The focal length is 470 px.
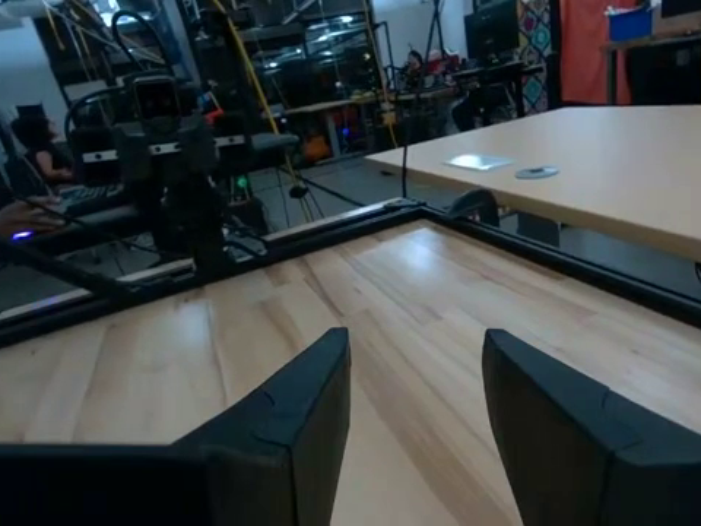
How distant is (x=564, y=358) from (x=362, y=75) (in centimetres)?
460.0

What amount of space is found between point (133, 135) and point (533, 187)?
563 millimetres

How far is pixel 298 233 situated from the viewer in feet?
2.648

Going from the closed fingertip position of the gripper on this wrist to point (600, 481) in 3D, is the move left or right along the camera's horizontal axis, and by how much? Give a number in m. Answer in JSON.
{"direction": "right", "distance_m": 0.018}

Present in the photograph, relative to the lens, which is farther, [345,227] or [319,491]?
[345,227]

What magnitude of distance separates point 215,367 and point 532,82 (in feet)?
12.637

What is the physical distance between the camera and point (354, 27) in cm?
447.6

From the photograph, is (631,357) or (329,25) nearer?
(631,357)

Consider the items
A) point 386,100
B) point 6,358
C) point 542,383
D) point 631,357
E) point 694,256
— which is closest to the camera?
point 542,383

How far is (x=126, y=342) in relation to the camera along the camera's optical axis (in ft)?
1.947

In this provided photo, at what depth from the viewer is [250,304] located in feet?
2.057

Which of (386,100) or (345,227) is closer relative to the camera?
(345,227)

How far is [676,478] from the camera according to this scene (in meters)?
0.046

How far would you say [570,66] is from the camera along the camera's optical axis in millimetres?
3421

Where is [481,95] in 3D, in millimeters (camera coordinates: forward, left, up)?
(3632, -1014, 1296)

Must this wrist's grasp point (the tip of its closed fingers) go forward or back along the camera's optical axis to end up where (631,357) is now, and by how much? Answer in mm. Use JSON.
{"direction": "forward", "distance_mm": 265}

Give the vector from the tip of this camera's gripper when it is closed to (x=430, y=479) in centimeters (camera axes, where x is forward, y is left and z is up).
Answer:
(19.6, -3.8, -12.2)

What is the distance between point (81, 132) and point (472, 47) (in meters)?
4.134

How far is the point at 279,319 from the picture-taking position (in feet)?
1.864

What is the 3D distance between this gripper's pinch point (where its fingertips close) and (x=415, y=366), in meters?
0.329

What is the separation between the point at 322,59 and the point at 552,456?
483.0 centimetres

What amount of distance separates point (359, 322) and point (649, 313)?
0.283 metres

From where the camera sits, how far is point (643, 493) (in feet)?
0.168

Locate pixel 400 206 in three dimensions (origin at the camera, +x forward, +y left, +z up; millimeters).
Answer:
(850, -91, 101)

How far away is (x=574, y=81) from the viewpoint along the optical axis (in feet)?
11.171

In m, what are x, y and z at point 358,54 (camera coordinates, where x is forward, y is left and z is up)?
(4.536, -0.080, 1.995)

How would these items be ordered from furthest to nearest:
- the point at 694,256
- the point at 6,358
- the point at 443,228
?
the point at 443,228 → the point at 6,358 → the point at 694,256
